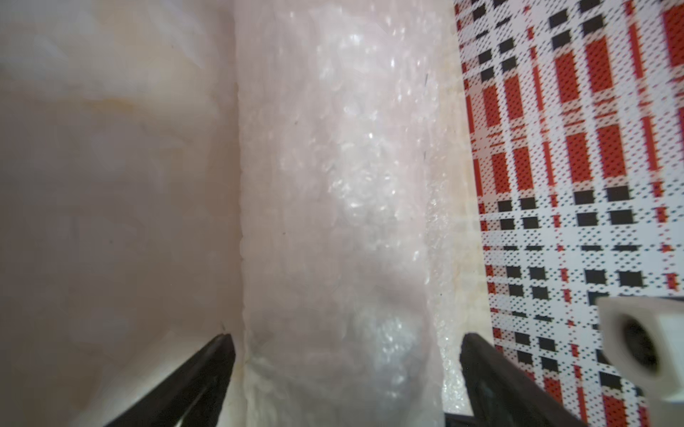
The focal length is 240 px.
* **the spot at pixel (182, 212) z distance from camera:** 0.112 m
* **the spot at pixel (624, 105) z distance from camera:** 0.332 m
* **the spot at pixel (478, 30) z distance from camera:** 0.457 m
